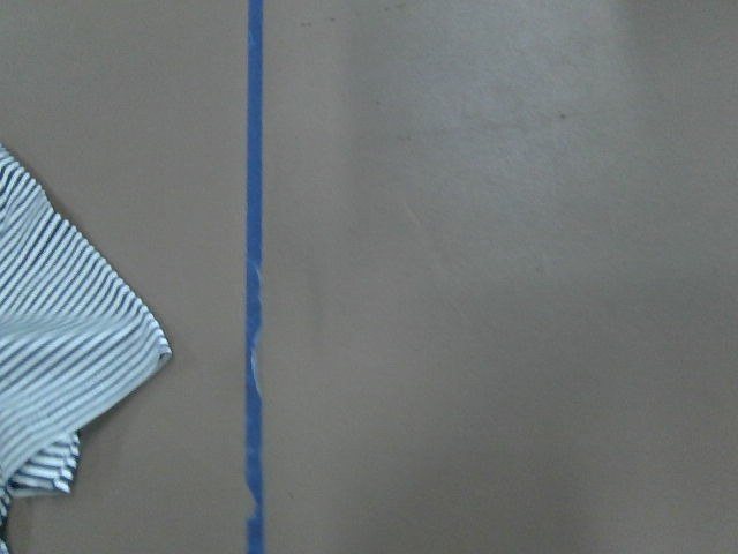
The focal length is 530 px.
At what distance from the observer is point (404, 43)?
1.016 feet

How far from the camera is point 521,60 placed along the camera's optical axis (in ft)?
0.957

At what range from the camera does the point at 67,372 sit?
0.310 m

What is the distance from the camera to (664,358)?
0.826 feet

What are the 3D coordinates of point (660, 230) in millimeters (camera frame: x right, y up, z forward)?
(142, 22, 262)

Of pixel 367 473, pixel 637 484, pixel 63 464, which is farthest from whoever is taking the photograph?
pixel 63 464

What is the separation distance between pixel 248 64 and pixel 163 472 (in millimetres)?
247

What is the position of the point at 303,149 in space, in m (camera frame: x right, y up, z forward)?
(-0.039, 0.074, 0.313)

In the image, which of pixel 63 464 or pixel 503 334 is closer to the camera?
pixel 503 334

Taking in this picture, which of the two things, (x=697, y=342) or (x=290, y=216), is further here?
(x=290, y=216)

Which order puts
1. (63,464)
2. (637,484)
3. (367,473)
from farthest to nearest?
1. (63,464)
2. (367,473)
3. (637,484)

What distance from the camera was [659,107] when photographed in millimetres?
271

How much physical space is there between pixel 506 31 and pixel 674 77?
0.090 m

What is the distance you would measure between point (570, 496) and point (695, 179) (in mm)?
166

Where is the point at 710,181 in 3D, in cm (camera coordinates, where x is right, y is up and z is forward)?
(16.6, 4.6, 26.0)

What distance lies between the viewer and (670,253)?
259mm

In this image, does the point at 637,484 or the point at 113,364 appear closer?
the point at 637,484

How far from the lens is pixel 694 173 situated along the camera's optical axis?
0.262 m

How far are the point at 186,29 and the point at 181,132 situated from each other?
0.071 metres

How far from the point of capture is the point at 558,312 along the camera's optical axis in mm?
266

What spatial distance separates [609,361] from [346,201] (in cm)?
16.0

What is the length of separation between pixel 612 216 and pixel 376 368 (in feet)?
0.470

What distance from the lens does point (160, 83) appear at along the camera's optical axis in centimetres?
34.4
